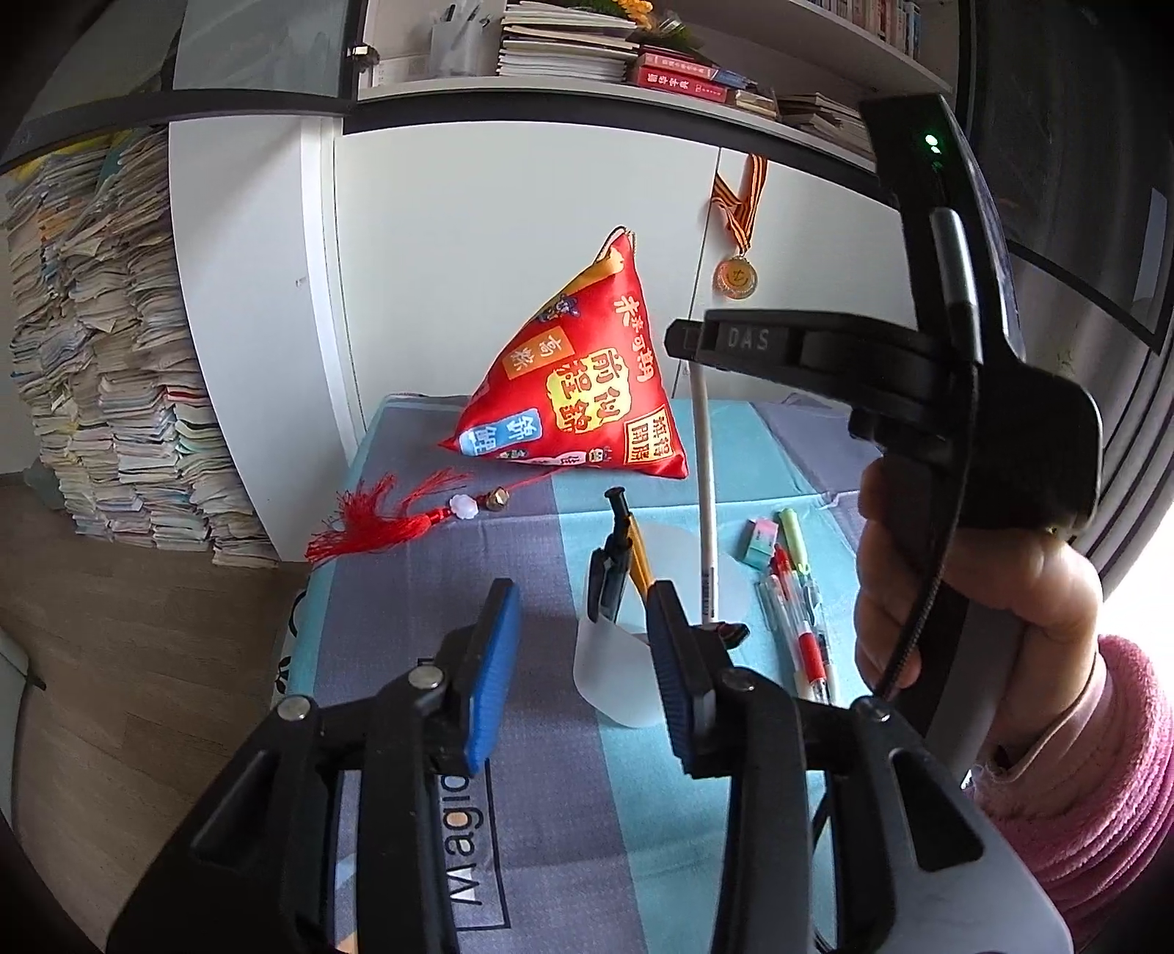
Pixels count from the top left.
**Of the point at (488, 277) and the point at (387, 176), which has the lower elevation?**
The point at (488, 277).

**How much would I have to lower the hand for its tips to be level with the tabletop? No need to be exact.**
About 13 cm.

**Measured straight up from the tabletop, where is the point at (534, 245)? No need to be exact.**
About 12 cm.

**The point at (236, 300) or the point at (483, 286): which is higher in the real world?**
The point at (236, 300).

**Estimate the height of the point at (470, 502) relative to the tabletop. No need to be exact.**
About 0 cm.

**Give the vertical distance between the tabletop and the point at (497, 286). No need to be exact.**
About 6 cm.

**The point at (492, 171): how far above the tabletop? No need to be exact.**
About 23 cm.

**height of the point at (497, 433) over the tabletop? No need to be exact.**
About 7 cm.

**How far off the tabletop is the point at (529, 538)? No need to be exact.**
About 0 cm.

